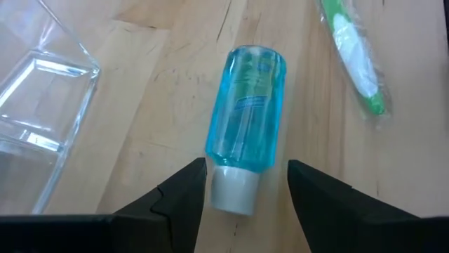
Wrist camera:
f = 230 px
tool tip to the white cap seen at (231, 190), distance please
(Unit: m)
0.013 m
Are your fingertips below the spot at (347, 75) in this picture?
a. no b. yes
b.
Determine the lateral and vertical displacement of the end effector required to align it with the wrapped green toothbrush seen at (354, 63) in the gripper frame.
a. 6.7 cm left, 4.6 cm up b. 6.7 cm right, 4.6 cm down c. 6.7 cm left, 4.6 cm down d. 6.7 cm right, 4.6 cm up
d.
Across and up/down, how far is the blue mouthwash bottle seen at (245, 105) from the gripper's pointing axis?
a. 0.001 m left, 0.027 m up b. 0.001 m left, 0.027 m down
a.
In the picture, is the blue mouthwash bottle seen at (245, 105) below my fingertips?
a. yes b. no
b.
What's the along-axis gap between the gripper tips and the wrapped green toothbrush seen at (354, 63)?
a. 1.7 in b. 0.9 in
a.
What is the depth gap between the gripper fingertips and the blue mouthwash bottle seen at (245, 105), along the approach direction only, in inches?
0.6 in
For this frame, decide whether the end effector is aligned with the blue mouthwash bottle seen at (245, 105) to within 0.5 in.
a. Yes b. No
b.
